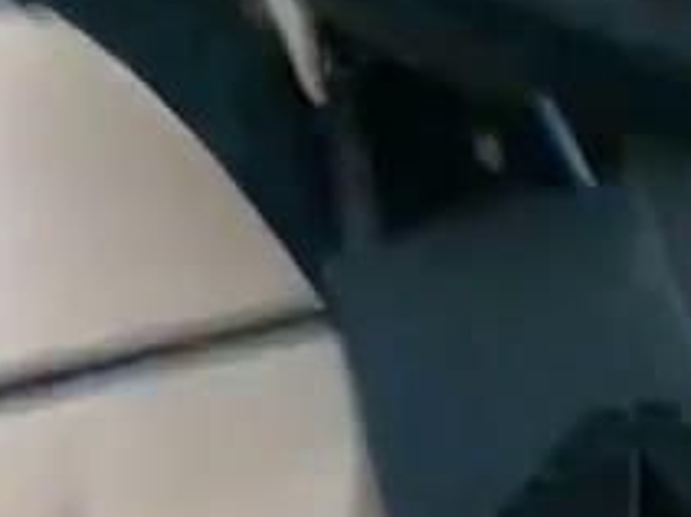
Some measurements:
Would you say the surface at x=188, y=178 sits under 90 mm away from the camera? Reply YES or NO. -> NO.
How much farther into the scene does the surface at x=214, y=243 lie than the surface at x=237, y=125? Use mm. A rough figure will do. Tell me briefly. -> Looks like 34 mm.
What distance is there between the surface at x=188, y=178 and the surface at x=587, y=247? Use mm. A rough figure will do. Tell me briefly. -> 92 mm or so.
